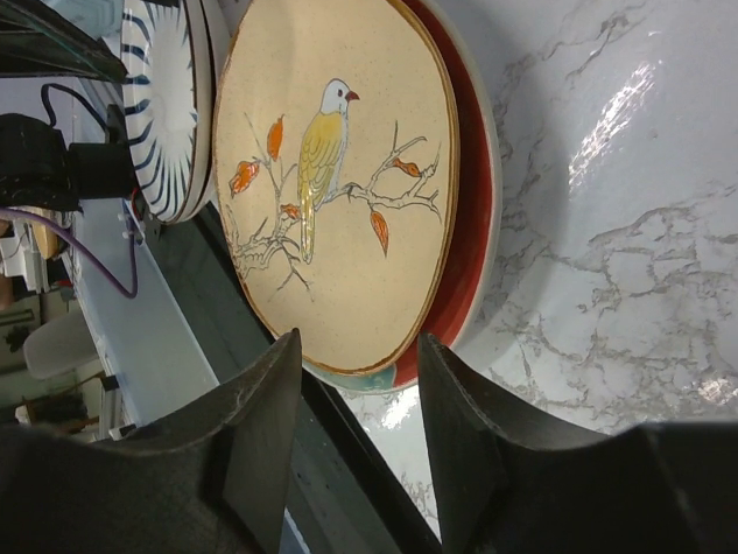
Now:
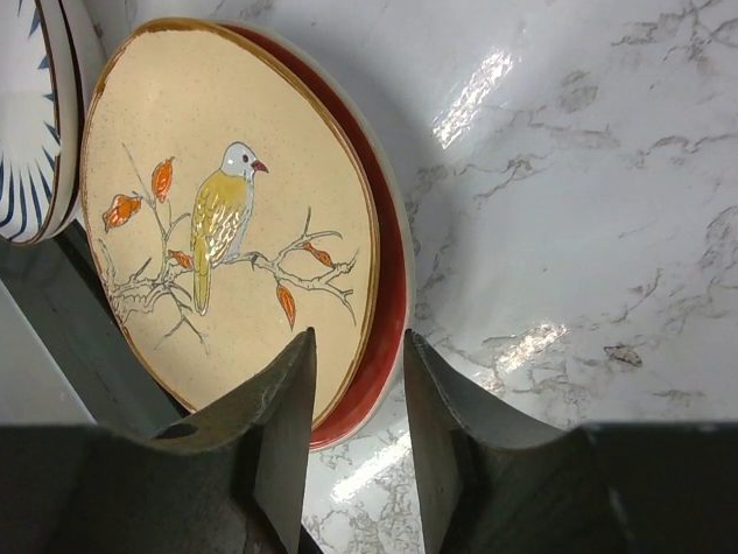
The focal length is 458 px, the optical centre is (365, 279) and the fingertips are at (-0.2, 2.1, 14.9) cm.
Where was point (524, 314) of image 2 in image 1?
[634, 196]
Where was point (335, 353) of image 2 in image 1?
[424, 266]
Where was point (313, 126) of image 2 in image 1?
[392, 28]
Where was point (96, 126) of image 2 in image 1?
[224, 99]
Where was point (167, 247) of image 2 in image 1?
[279, 203]
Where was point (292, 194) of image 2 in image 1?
[380, 113]
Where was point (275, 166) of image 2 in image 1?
[365, 90]
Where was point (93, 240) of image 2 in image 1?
[222, 207]
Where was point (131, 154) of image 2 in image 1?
[251, 121]
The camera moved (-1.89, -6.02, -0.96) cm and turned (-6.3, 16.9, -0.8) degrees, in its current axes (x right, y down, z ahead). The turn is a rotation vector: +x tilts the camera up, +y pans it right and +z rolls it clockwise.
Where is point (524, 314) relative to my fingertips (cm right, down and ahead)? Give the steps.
Same point in image 1: (634, 196)
Lens distortion: small
With the camera's turn undone = (634, 196) rotated by (6.3, -16.9, 0.8) degrees = (480, 158)
Parallax in y = 158 − 314 = -156 px
Pixels from centre = 158 − 279 = -121 px
Depth = (focal length × move down − pixels from centre × move ahead) ÷ parallax = (458 × (-6.02) − (-121) × (-0.96)) ÷ (-156) = (-2757.16 − 116.16) ÷ (-156) = -2873.32 ÷ (-156) = 18.4 cm
Right of the camera = (x − centre x) × depth ÷ focal length = (524 − 365) × 18.4 ÷ 458 = 6.4 cm
Down from the camera = (y − centre y) × depth ÷ focal length = (314 − 279) × 18.4 ÷ 458 = 1.4 cm
From the fingertips = (right, down, depth) − fingertips = (6.4, 1.4, 18.4) − (-0.2, 2.1, 14.9) = (6.6, -0.7, 3.5) cm
Between the fingers? no
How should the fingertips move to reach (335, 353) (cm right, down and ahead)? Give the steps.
Same point in image 1: (424, 266)
Lens distortion: small
With the camera's turn undone = (424, 266) rotated by (6.3, -16.9, 0.8) degrees = (288, 215)
Parallax in y = 215 − 353 = -138 px
Pixels from centre = 215 − 279 = -64 px
Depth = (focal length × move down − pixels from centre × move ahead) ÷ parallax = (458 × (-6.02) − (-64) × (-0.96)) ÷ (-138) = (-2757.16 − 61.44) ÷ (-138) = -2818.6 ÷ (-138) = 20.4 cm
Right of the camera = (x − centre x) × depth ÷ focal length = (335 − 365) × 20.4 ÷ 458 = -1.3 cm
Down from the camera = (y − centre y) × depth ÷ focal length = (353 − 279) × 20.4 ÷ 458 = 3.3 cm
From the fingertips = (right, down, depth) − fingertips = (-1.3, 3.3, 20.4) − (-0.2, 2.1, 14.9) = (-1.1, 1.2, 5.5) cm
Between the fingers? no
